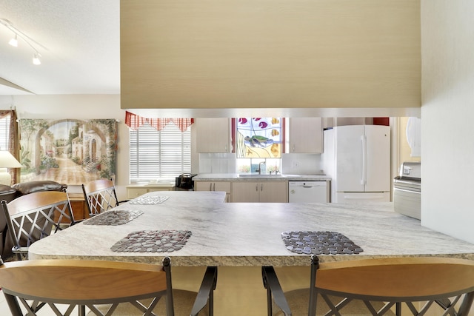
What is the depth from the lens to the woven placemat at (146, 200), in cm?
195.6
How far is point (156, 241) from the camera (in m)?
1.010
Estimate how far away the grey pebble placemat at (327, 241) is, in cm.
98.1
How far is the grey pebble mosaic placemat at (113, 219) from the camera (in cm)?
142.2
